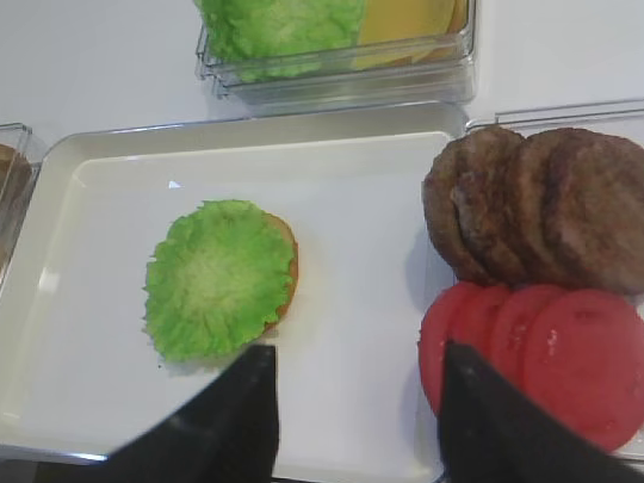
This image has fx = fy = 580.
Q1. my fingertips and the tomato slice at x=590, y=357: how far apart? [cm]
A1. 21.7 centimetres.

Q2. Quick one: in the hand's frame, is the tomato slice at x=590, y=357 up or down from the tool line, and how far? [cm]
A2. 8.6 centimetres down.

